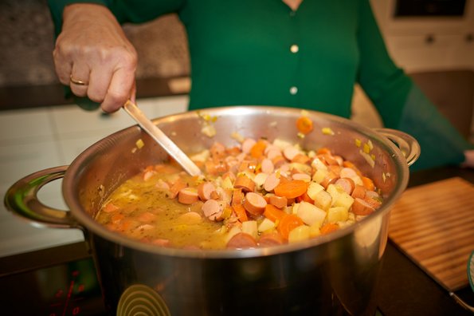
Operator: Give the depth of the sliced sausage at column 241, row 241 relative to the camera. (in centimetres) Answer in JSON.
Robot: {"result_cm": 42.8}
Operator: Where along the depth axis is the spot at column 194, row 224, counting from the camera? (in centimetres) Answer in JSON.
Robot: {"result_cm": 52.3}
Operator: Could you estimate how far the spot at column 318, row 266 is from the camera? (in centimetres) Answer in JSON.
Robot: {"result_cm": 36.8}
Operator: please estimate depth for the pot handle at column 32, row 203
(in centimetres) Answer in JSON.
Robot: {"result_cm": 40.4}
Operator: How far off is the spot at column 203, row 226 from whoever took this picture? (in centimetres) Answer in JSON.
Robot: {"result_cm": 51.9}
